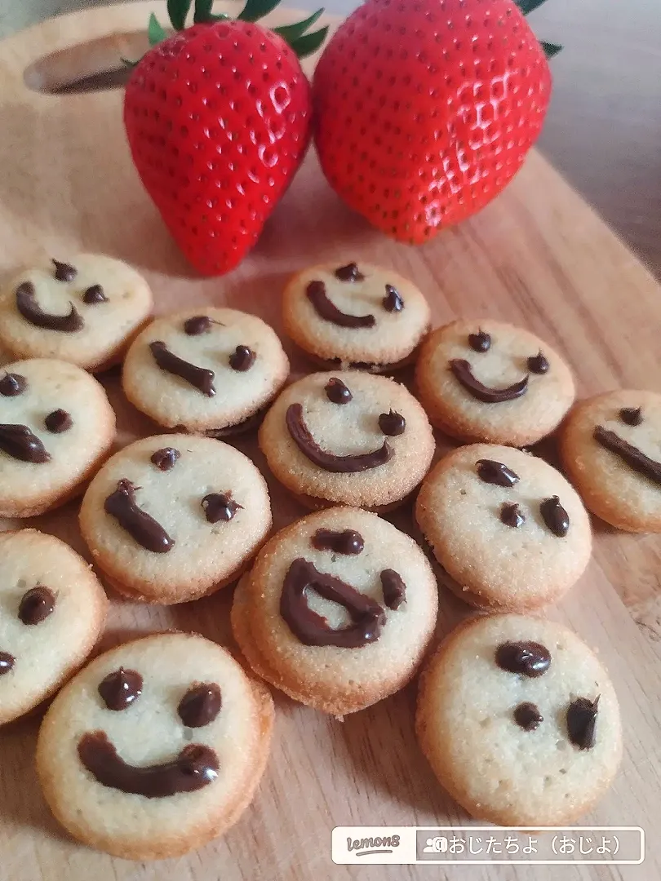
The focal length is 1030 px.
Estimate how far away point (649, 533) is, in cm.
19.5
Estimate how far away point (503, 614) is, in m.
0.183
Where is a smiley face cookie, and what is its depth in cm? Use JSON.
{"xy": [155, 746], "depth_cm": 16.8}
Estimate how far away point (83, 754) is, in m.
0.167
